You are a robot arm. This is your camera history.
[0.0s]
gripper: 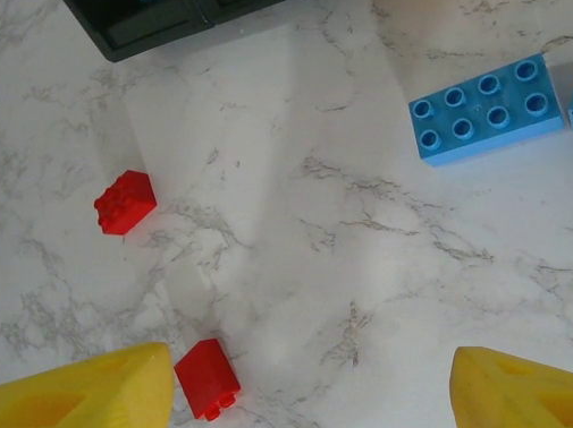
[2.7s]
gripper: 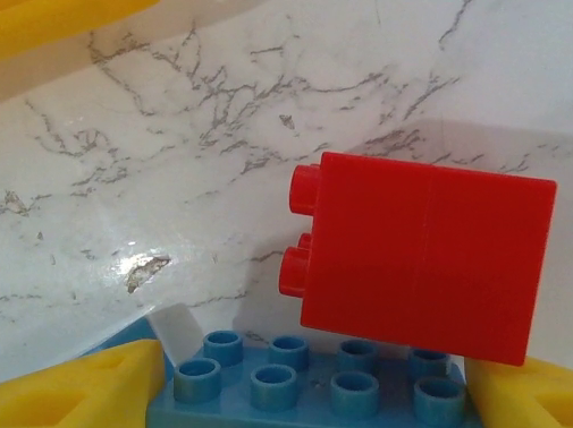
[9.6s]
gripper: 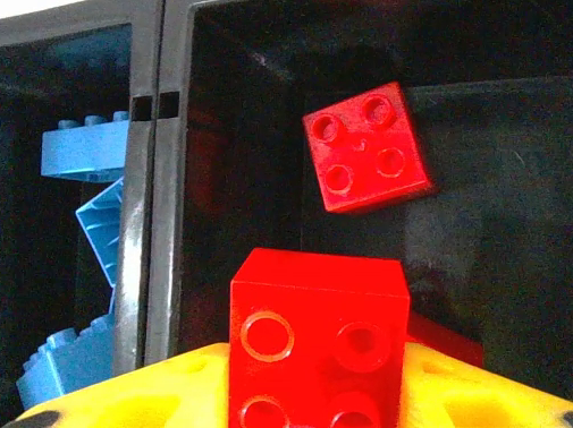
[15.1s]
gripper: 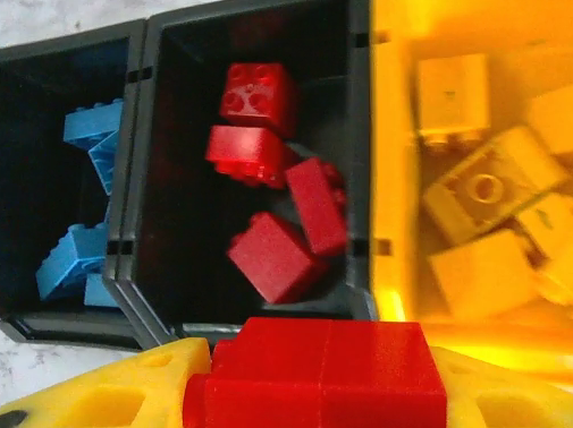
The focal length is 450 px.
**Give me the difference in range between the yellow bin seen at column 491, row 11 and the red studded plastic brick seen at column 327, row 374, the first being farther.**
14 cm

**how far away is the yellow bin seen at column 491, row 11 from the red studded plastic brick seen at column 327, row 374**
20 cm

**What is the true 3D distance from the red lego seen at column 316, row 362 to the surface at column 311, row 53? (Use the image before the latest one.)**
10 cm

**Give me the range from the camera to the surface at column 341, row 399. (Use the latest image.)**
6 cm

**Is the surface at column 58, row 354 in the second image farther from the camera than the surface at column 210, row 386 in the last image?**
yes

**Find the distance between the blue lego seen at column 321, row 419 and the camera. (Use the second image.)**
8 cm

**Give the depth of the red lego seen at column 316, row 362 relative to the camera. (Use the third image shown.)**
8 cm

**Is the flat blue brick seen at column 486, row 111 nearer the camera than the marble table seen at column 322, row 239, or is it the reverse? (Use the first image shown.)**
the flat blue brick

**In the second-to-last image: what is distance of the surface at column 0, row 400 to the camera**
20 cm

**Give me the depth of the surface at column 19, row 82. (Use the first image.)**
54 cm

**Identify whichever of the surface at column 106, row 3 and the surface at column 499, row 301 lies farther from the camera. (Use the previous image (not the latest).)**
the surface at column 499, row 301

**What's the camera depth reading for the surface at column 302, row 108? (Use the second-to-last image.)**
17 cm

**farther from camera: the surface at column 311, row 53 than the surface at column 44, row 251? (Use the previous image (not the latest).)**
no

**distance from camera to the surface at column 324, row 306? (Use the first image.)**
26 cm

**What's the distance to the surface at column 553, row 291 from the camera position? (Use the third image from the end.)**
10 cm

